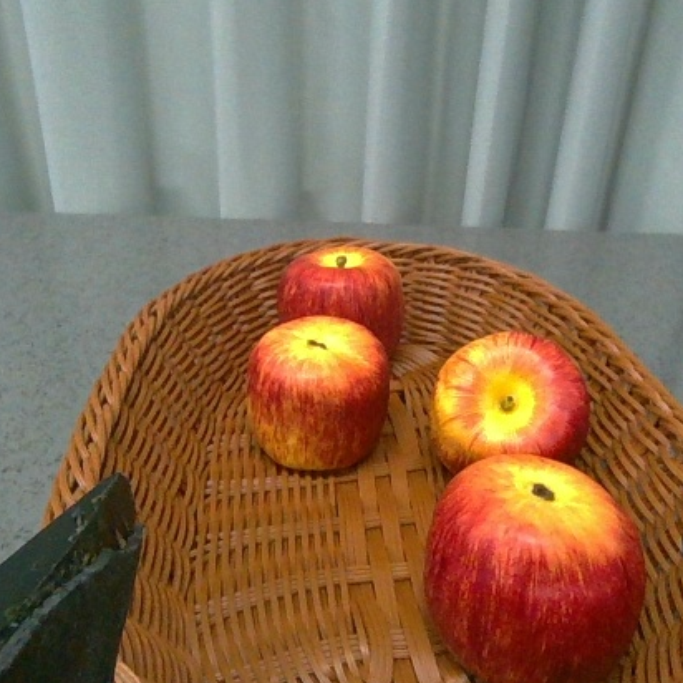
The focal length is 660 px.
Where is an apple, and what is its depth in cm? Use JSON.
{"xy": [532, 556], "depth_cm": 19.0}
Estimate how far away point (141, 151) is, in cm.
65.5
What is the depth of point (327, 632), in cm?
23.5
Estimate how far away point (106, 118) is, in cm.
61.9
